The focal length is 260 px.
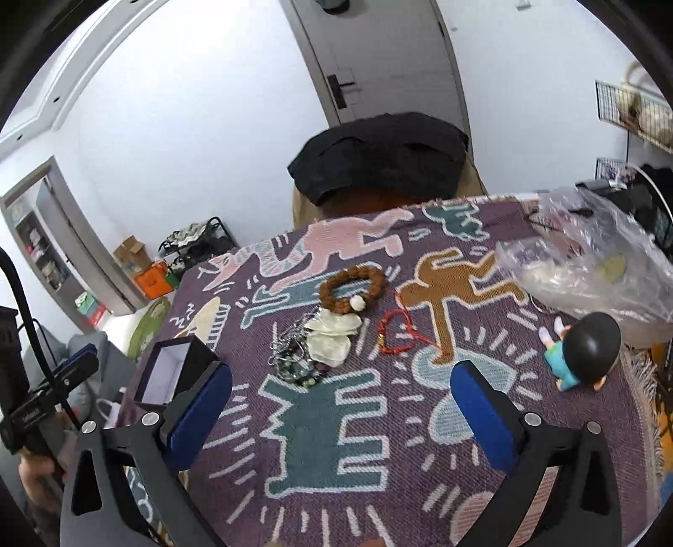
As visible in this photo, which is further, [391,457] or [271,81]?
[271,81]

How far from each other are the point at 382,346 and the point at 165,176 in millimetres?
2116

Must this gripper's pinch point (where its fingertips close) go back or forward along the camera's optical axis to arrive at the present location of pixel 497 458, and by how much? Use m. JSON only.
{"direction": "back", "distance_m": 0.071}

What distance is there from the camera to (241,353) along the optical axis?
355 mm

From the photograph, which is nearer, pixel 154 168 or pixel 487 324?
pixel 487 324

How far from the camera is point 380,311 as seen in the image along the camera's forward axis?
33.6cm

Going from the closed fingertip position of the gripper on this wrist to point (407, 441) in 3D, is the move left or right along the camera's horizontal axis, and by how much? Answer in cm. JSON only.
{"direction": "right", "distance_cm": 6.2}

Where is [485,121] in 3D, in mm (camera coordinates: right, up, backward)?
(810, 942, -1055)

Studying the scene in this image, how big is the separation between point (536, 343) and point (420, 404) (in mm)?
150

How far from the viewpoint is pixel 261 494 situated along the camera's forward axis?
19.9cm

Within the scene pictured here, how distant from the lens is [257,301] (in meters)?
0.43

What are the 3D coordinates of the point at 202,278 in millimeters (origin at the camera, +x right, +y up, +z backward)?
(-327, 27, -553)

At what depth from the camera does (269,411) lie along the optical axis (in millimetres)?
274

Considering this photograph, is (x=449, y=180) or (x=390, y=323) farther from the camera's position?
(x=449, y=180)

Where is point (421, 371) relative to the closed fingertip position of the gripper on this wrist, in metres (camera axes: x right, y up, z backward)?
(0.085, -0.050, -0.128)

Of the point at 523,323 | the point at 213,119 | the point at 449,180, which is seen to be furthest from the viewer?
the point at 213,119

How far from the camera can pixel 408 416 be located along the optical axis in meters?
0.23

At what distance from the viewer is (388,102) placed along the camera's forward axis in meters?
1.25

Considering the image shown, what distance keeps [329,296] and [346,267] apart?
0.263ft

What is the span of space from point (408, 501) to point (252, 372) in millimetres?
250

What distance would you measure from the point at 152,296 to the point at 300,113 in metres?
2.32

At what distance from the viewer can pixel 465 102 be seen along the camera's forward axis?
117.2 centimetres

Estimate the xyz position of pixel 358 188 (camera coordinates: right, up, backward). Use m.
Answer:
(0.048, 0.271, -0.658)

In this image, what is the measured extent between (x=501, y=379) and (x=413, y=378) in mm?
95

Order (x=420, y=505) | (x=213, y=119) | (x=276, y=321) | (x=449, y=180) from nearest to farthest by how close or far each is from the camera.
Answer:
(x=420, y=505) < (x=276, y=321) < (x=449, y=180) < (x=213, y=119)

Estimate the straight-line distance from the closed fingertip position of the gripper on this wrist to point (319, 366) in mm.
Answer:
183

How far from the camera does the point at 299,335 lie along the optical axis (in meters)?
0.34
